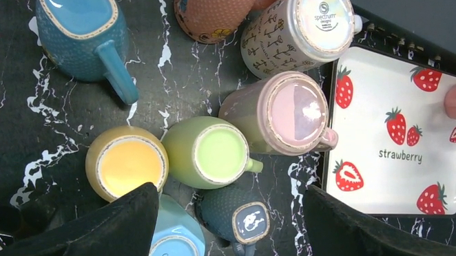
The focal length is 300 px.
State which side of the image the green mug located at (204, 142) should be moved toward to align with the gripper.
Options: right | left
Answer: right
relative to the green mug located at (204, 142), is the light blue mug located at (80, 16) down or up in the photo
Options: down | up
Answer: up
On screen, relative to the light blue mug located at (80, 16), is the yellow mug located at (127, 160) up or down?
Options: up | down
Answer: down
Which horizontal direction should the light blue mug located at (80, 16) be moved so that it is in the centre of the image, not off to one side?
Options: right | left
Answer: right
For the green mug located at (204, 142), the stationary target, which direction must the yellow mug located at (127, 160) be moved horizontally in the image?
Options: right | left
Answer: right
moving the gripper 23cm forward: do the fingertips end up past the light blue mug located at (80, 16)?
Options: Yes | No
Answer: Yes
